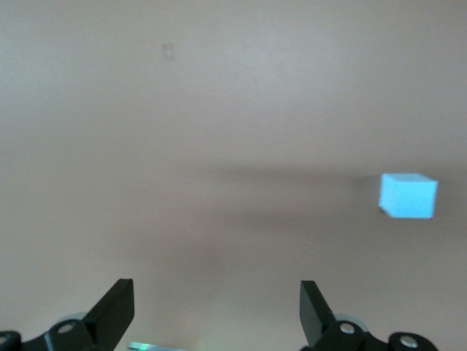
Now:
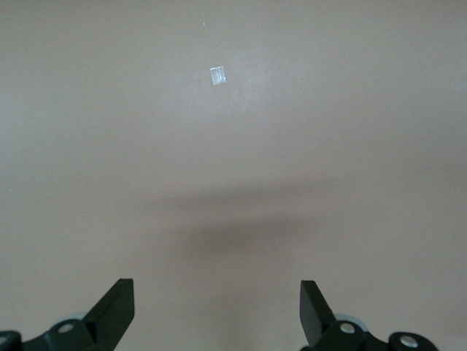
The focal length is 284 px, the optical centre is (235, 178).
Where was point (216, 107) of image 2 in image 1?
[161, 85]
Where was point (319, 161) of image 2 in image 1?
[260, 159]
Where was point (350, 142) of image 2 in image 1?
[296, 144]
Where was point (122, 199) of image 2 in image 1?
[65, 162]
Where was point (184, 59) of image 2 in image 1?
[134, 29]
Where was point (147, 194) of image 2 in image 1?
[89, 162]
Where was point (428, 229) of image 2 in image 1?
[366, 251]
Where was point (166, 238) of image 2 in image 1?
[102, 207]
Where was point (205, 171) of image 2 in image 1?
[145, 149]
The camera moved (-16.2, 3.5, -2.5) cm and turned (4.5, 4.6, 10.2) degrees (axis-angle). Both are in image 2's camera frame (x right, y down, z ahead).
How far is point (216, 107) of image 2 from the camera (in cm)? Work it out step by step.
Same point in image 1: (161, 85)
Lens distortion: small
Without the rotation = (161, 85) rotated by (-4.5, -4.6, -10.2) degrees = (124, 123)
Parallax in x = 124 − 216 = -92 px
Pixels from centre = 124 − 235 = -111 px
Depth = (focal length × move right − pixels from centre × move ahead) / parallax = (284 × (-16.2) − (-111) × (-2.5)) / (-92) = (-4600.8 − 277.5) / (-92) = -4878.3 / (-92) = 53.0 cm
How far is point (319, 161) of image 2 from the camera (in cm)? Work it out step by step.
Same point in image 1: (260, 159)
Lens distortion: small
Without the rotation = (260, 159) rotated by (-4.5, -4.6, -10.2) degrees = (235, 179)
Parallax in x = 235 − 319 = -84 px
Pixels from centre = 235 − 235 = 0 px
Depth = (focal length × move right − pixels from centre × move ahead) / parallax = (284 × (-16.2) − 0 × (-2.5)) / (-84) = (-4600.8 − 0) / (-84) = -4600.8 / (-84) = 54.8 cm
